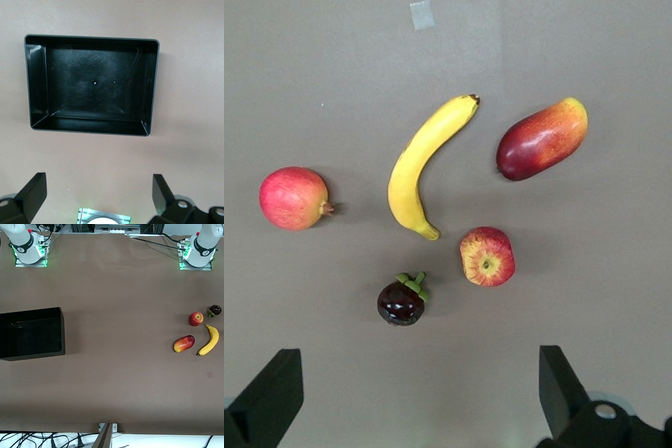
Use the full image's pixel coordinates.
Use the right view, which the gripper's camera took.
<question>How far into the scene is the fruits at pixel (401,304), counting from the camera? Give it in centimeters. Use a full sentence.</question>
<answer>The distance between the lens and the fruits at pixel (401,304) is 50.9 cm.</answer>
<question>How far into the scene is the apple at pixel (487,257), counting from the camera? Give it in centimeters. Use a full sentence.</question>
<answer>The distance between the lens and the apple at pixel (487,257) is 47.8 cm.</answer>
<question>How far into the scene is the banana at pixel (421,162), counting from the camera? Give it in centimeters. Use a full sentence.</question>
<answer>The distance between the lens and the banana at pixel (421,162) is 48.1 cm.</answer>
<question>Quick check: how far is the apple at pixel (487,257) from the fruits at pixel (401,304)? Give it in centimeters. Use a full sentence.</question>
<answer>The distance separating the apple at pixel (487,257) and the fruits at pixel (401,304) is roughly 12.8 cm.</answer>
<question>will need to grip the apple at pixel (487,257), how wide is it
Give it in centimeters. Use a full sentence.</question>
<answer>Width-wise, the apple at pixel (487,257) comes in at 6.1 cm.</answer>
